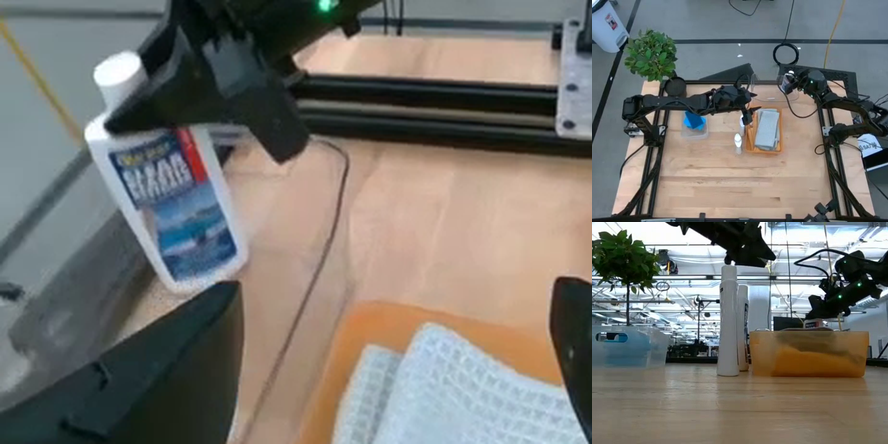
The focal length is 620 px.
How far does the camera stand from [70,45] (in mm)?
2716

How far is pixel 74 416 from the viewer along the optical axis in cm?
6.4

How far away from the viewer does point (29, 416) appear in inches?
2.56

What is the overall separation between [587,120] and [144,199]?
342mm

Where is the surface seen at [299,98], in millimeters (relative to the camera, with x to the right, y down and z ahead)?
(3, -118, 595)

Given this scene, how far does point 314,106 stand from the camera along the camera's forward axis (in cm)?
57.3

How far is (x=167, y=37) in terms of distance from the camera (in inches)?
13.52

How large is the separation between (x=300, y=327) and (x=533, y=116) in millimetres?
265

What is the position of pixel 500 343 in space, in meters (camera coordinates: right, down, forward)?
(0.111, 0.065, 0.334)

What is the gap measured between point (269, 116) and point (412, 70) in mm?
367

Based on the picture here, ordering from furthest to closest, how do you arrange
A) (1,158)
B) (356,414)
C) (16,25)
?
(16,25) → (1,158) → (356,414)

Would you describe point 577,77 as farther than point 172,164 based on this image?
Yes

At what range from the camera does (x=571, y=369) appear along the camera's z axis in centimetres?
9.7

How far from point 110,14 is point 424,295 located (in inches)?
110.34

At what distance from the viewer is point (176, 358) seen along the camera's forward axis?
0.078 metres

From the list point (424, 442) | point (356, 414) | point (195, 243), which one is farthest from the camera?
point (195, 243)

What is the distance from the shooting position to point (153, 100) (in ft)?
1.084

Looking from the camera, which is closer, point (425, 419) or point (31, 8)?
point (425, 419)

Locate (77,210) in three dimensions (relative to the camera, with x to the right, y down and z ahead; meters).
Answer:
(-0.655, -0.037, 1.920)

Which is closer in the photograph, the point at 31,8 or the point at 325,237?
the point at 325,237

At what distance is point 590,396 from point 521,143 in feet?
1.415

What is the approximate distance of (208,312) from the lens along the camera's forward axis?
0.093 m

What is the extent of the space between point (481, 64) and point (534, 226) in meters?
0.214
